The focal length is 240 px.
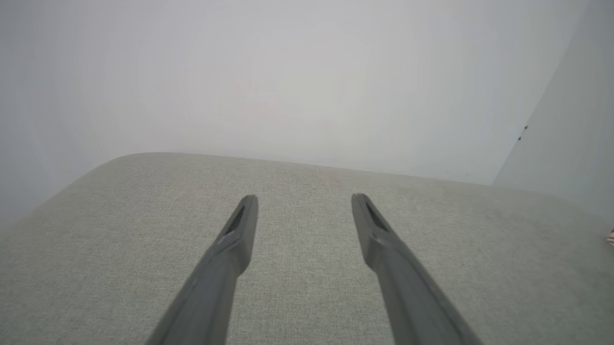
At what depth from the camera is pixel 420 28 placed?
54.5cm

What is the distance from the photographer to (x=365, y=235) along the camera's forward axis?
8.4cm

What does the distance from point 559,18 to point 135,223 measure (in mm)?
985

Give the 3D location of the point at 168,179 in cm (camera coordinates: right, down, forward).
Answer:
(-22.6, 2.8, 38.8)

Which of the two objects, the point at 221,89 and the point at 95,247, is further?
the point at 221,89

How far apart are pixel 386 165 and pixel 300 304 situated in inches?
21.51

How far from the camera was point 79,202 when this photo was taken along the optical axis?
0.32 meters

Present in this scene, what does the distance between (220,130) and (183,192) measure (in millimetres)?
285

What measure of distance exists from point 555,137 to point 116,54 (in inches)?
47.85

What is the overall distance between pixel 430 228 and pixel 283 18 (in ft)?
1.64

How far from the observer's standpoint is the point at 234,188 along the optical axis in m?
0.38

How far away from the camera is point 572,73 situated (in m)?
0.62

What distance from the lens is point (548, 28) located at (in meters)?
0.56

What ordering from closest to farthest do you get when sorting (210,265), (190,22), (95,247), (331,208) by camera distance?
(210,265)
(95,247)
(331,208)
(190,22)

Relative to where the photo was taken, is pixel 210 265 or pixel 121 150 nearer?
pixel 210 265

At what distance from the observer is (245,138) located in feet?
2.04

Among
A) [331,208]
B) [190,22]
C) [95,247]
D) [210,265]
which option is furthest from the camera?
[190,22]

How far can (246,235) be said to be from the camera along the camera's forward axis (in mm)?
88

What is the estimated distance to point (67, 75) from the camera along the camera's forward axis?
0.52 meters

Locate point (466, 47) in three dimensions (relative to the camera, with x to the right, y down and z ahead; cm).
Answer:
(39.2, -28.3, 57.1)

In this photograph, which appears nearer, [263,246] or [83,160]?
[263,246]

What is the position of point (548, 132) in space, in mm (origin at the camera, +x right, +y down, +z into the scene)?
(737, -93, 696)

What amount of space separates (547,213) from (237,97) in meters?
0.69
